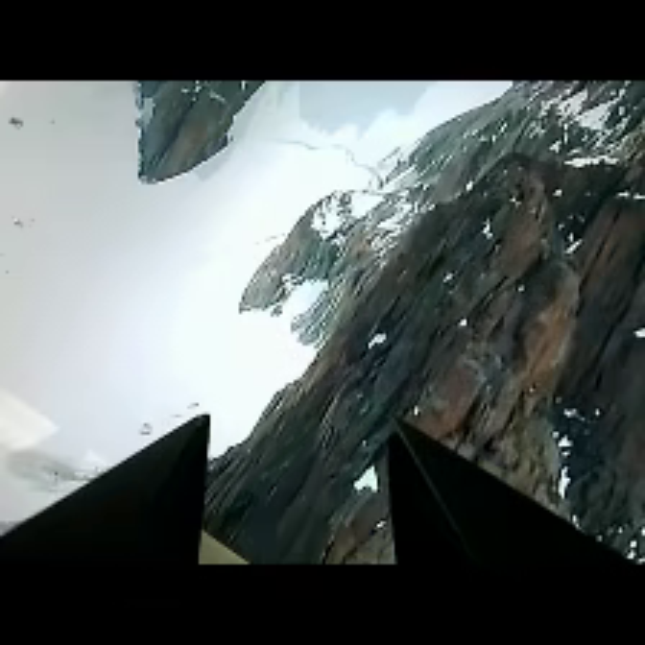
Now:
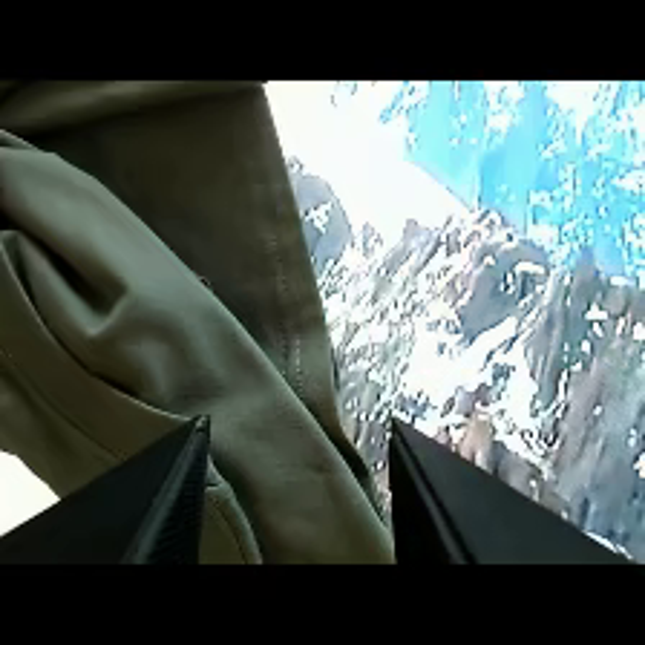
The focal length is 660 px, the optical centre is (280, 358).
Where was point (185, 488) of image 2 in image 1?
on the gripper
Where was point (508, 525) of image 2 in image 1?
on the gripper
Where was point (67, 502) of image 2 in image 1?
on the gripper
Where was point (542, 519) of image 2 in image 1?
on the gripper
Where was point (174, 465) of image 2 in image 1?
on the gripper
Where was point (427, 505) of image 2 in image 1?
on the gripper
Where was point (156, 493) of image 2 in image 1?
on the gripper
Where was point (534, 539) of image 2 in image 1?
on the gripper
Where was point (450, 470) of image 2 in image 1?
on the gripper
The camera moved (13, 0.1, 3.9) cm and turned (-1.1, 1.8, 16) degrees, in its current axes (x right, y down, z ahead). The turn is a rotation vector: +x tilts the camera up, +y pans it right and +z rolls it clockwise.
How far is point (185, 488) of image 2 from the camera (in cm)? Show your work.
Match in image 1: it moves with the camera, so can't triangulate
Depth by eye ~ 14.0 cm
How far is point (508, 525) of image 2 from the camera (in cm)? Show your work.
Match in image 1: it moves with the camera, so can't triangulate
Depth by eye ~ 10.8 cm
